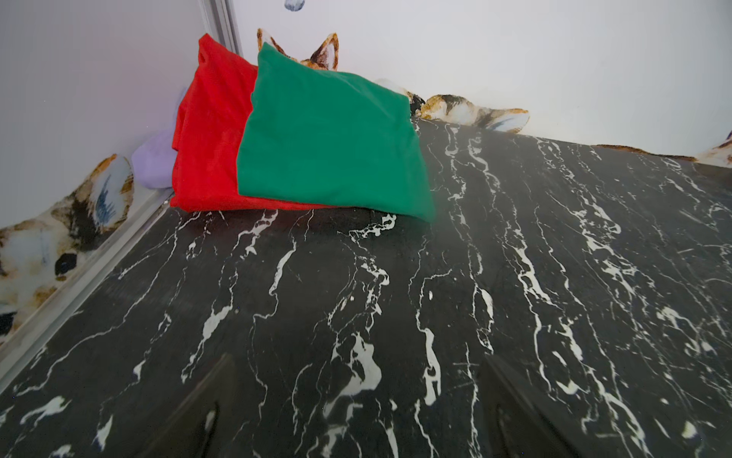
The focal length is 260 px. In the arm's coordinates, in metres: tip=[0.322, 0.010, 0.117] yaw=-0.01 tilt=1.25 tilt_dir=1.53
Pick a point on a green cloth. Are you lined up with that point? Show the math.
Green cloth: pixel (329, 148)
Going straight down, the gripper lands at: (345, 424)
Gap right in the picture ≈ -0.029 m
Gap up in the picture ≈ 0.220 m
Picture right, in the arm's axes = (cos(yaw), sin(yaw)) = (cos(-0.01), sin(-0.01)) = (1.000, -0.010)
Picture up, in the arm's axes = (-sin(yaw), cos(yaw)) = (0.010, 1.000)
Move = gap right · picture right + gap up · picture up = -0.029 · (1.000, -0.010) + 0.220 · (0.010, 1.000) = (-0.027, 0.220) m
New position = tip + move = (0.322, 0.010) + (-0.027, 0.220) = (0.295, 0.230) m
Length of the move = √((-0.027)² + 0.220²) = 0.222 m
Lined up (within 0.02 m)? 0.222 ≥ 0.02, so no
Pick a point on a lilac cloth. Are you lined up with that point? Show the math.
Lilac cloth: pixel (153, 158)
Going straight down, the gripper lands at: (345, 424)
Gap right in the picture ≈ -0.231 m
Gap up in the picture ≈ 0.227 m
Picture right, in the arm's axes = (cos(yaw), sin(yaw)) = (cos(-0.01), sin(-0.01)) = (1.000, -0.010)
Picture up, in the arm's axes = (-sin(yaw), cos(yaw)) = (0.010, 1.000)
Move = gap right · picture right + gap up · picture up = -0.231 · (1.000, -0.010) + 0.227 · (0.010, 1.000) = (-0.229, 0.229) m
New position = tip + move = (0.322, 0.010) + (-0.229, 0.229) = (0.093, 0.239) m
Length of the move = √((-0.229)² + 0.229²) = 0.324 m
Lined up (within 0.02 m)? 0.324 ≥ 0.02, so no
